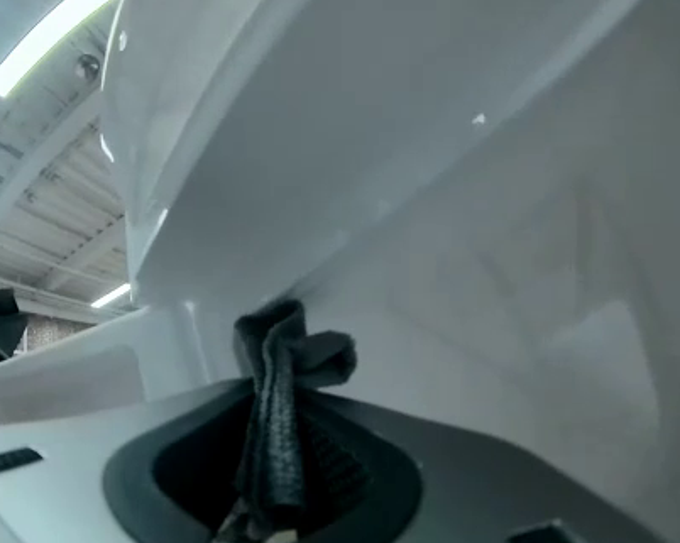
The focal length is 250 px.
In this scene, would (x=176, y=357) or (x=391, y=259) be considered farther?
(x=391, y=259)

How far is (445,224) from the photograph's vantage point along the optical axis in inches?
8.65

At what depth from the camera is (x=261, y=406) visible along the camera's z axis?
8.6 cm

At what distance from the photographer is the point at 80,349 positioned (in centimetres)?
10.5

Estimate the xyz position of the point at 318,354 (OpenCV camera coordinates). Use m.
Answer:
(-0.008, 0.035, 0.107)

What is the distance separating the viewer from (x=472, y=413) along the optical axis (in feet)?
0.668

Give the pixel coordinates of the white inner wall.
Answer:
[528,244]

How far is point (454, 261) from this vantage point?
21.9cm

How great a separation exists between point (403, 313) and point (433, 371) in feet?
0.187

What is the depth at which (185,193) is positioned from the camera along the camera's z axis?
69mm

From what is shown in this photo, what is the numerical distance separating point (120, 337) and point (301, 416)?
114mm

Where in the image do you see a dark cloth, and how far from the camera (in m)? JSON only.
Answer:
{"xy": [279, 403], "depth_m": 0.088}

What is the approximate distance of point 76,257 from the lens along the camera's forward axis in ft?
7.207

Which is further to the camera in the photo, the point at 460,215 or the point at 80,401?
the point at 460,215

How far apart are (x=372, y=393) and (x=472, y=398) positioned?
87 millimetres

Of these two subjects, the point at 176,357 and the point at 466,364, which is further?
the point at 466,364

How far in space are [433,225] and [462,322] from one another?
8.4 cm

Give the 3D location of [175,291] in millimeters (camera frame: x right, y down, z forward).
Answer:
(-85, 12, 114)

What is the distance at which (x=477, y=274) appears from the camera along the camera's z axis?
0.688 ft
